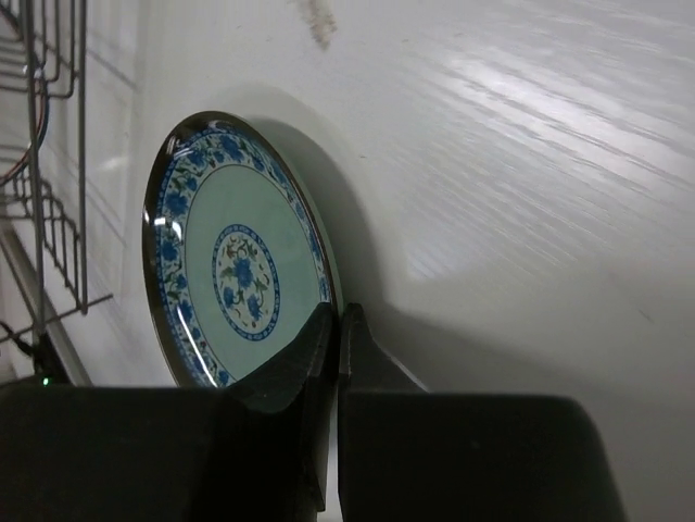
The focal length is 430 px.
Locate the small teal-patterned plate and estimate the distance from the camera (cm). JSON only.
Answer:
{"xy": [234, 277], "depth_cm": 19.3}

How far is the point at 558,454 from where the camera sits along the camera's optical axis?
0.099 ft

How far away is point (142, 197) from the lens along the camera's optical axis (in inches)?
10.46

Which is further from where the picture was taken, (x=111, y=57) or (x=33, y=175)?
(x=33, y=175)

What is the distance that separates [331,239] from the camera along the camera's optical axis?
155 millimetres

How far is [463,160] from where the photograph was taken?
0.376 feet

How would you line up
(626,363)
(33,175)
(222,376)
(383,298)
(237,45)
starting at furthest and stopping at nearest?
(33,175)
(222,376)
(237,45)
(383,298)
(626,363)

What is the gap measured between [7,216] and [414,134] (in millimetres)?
711

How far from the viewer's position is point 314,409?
0.039 meters

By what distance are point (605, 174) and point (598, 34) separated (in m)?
0.029

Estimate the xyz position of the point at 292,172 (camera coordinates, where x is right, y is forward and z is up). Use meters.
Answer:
(-0.022, 0.145, 0.029)

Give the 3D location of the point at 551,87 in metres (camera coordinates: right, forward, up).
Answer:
(0.044, 0.097, 0.039)

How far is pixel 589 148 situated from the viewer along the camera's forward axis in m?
0.093

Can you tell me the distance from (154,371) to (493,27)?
0.297 meters

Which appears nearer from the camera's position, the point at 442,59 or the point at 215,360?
the point at 442,59

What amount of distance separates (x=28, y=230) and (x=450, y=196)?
595 mm

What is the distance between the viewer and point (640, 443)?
0.312 feet

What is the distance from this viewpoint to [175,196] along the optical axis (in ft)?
0.681
